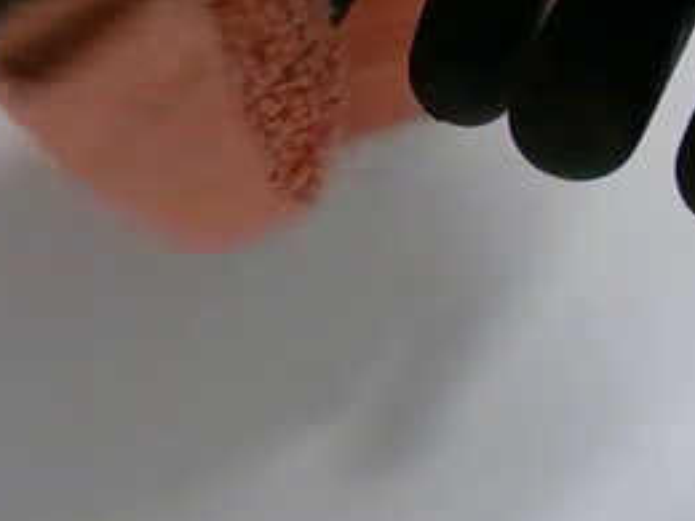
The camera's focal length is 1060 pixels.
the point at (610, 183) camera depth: 26.3 centimeters
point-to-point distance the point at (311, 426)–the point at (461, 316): 4.4 centimeters
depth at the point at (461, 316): 23.2 centimeters
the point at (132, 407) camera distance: 19.7 centimeters
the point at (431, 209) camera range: 23.7 centimeters
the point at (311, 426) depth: 21.0 centimeters
